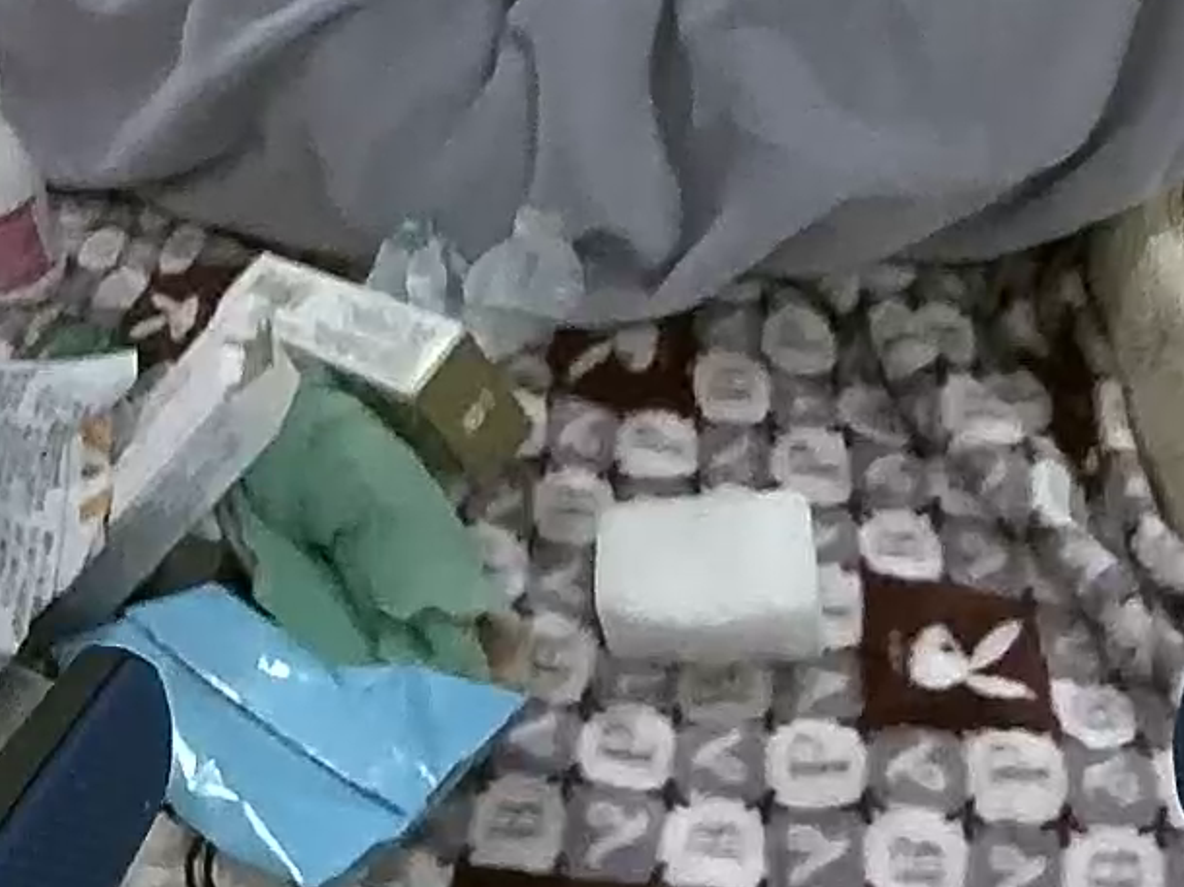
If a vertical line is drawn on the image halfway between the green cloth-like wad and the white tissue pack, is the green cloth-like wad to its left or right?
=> left
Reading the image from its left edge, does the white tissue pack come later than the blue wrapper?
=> yes
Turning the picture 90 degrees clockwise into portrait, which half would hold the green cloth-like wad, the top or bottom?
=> top
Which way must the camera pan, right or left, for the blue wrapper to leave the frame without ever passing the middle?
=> right
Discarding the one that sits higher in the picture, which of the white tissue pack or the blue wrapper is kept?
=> the blue wrapper
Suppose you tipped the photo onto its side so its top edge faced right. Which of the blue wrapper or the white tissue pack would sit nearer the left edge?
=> the blue wrapper
